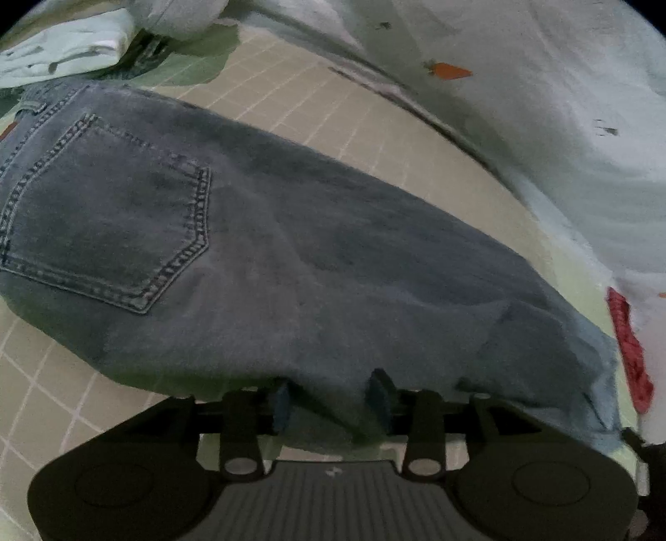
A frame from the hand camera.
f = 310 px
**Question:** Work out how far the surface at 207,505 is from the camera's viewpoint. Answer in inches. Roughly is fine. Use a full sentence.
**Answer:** The surface at 207,505 has a depth from the camera of 2in.

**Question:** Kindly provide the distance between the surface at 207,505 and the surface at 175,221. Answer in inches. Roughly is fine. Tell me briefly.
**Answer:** Straight-line distance, the surface at 207,505 to the surface at 175,221: 7in.

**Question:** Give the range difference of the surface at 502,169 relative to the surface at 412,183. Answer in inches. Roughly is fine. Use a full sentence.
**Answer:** From the camera, the surface at 502,169 is more distant than the surface at 412,183 by 5in.

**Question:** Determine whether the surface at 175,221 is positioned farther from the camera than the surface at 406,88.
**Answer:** no

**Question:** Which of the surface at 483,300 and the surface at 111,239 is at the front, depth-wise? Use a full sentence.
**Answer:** Of the surface at 483,300 and the surface at 111,239, the camera is closer to the surface at 111,239.

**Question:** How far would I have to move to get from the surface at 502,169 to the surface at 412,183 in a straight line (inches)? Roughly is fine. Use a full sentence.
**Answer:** A straight line from the surface at 502,169 to the surface at 412,183 would be 11in long.

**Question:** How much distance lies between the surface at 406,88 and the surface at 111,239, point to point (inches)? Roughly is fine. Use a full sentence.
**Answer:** Measured point to point, the surface at 406,88 and the surface at 111,239 are 19in apart.

